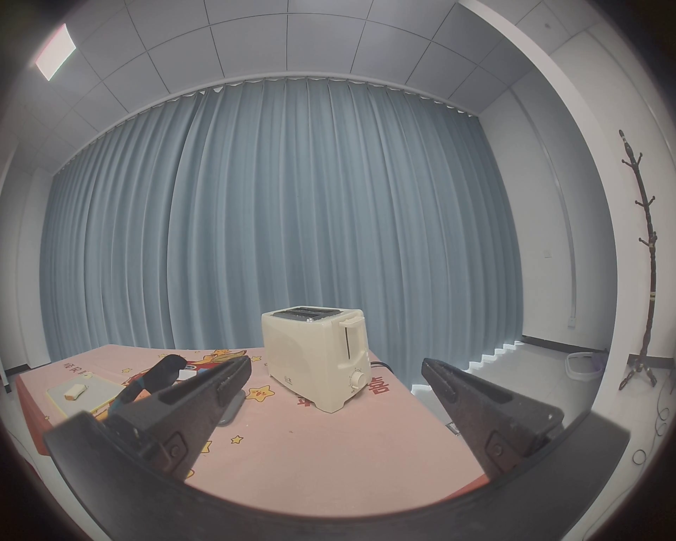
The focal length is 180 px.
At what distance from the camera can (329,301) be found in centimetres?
117.8

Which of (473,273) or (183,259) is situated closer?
(183,259)

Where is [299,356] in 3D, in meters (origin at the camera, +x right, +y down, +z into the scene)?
(-0.065, 0.151, 0.303)

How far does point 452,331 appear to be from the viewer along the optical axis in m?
1.324

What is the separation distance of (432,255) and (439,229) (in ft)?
0.763

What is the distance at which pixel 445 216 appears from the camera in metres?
1.369

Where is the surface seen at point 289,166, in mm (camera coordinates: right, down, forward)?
(-333, -742, 1172)

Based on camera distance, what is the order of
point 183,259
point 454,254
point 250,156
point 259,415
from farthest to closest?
point 454,254 > point 250,156 > point 183,259 > point 259,415

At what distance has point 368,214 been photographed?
4.109 ft

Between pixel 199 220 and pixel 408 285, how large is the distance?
152.7 cm

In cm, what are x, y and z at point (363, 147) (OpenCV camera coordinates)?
(21.0, -96.9, 126.0)

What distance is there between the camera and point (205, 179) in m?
1.050

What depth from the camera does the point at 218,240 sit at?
3.506ft

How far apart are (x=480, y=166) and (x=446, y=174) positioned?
641 millimetres

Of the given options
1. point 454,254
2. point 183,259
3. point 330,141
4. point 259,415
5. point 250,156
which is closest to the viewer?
point 259,415

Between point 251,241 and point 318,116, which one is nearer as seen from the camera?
point 251,241

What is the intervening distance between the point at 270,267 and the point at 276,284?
10.8 cm

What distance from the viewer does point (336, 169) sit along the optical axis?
4.032 feet

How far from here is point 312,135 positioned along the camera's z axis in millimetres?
1211

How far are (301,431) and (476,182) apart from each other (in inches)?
87.35

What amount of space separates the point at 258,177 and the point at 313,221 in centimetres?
50.9

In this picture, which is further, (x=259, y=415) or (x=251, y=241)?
(x=251, y=241)

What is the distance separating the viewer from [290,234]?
115.0 cm
